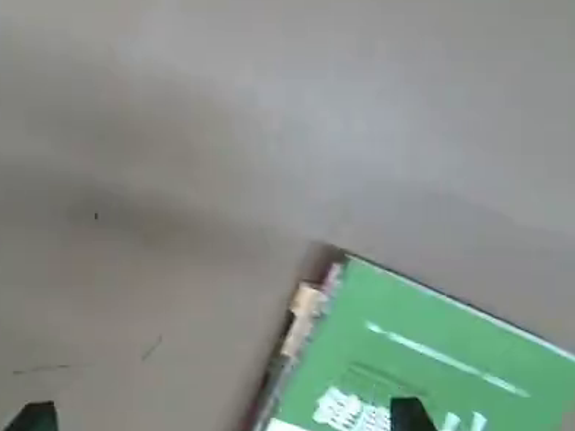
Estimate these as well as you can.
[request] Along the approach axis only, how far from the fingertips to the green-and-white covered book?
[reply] Around 7.7 inches
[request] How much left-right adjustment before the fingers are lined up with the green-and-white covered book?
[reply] Right by 6.2 inches
